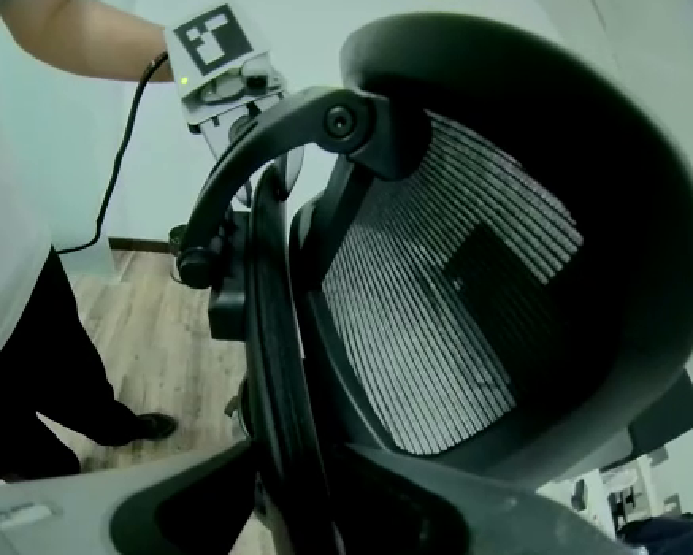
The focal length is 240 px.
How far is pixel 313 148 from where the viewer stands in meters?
1.486

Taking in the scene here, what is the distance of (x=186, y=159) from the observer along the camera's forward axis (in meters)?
1.227

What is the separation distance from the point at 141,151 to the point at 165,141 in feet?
0.557

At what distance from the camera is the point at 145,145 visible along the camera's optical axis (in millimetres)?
1075

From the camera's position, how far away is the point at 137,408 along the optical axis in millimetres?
704

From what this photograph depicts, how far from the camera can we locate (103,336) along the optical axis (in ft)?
2.746

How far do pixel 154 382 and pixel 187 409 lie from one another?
22.3 centimetres

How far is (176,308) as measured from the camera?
47.52 inches

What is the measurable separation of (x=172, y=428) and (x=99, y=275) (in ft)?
3.874

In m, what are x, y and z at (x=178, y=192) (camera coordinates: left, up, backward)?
(1.063, 0.608, -1.320)

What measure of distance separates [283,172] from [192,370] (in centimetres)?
117.2

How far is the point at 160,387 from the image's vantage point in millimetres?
833

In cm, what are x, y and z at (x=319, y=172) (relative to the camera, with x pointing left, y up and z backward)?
(16.3, 71.7, -159.5)

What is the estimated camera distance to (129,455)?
544 mm

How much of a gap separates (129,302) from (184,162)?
0.936 m

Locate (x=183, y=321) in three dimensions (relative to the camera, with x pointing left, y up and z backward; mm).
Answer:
(943, -229, -1163)

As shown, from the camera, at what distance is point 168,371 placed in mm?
910
